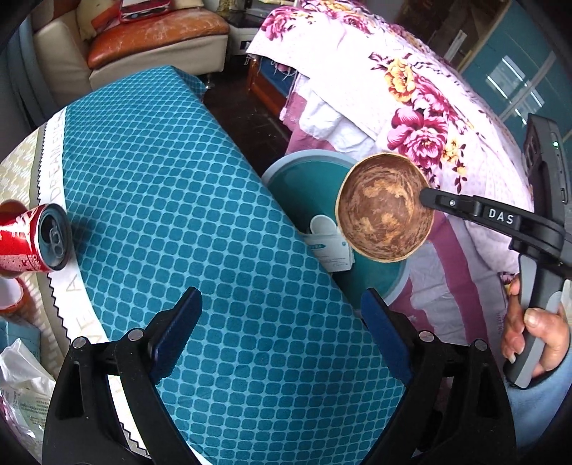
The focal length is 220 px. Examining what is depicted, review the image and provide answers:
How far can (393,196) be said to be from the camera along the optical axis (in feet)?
0.685

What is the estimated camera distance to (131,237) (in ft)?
0.486

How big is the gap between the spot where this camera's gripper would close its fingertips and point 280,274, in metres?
0.035

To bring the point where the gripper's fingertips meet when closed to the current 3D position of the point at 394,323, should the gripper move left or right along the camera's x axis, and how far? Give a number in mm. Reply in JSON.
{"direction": "right", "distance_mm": 49}

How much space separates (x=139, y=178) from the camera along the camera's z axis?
0.168m

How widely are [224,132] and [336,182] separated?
20.4cm

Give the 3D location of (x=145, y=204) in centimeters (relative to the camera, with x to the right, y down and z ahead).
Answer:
(-11.3, -2.4, 16.0)

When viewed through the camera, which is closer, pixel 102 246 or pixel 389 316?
pixel 389 316

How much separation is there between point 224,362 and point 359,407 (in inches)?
4.81

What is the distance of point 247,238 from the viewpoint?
171 mm

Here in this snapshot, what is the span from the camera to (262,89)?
0.700 metres

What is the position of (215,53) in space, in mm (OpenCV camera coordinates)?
(-292, -827, 726)

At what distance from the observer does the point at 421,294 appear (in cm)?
40.8

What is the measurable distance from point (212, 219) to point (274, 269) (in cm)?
6.3

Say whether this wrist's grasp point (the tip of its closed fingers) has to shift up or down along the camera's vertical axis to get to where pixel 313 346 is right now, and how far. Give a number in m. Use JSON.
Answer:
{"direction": "down", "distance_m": 0.050}

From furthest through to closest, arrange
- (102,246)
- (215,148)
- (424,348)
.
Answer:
(215,148) → (102,246) → (424,348)

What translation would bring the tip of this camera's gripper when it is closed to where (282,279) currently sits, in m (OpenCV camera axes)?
(0.003, 0.000, 0.034)

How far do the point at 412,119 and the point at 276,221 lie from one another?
30.7 centimetres

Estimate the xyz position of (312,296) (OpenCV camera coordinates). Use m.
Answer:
(0.026, 0.049, 0.164)

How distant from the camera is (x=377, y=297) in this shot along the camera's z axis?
0.324 ft

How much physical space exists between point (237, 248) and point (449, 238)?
387mm

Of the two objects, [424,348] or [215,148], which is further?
[215,148]

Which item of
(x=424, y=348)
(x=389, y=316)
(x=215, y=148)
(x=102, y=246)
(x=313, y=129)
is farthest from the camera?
(x=313, y=129)

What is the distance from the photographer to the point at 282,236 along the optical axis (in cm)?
17.7

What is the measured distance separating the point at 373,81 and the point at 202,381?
486 millimetres

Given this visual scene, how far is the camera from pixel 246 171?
0.192 metres

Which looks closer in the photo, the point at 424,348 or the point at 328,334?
the point at 424,348
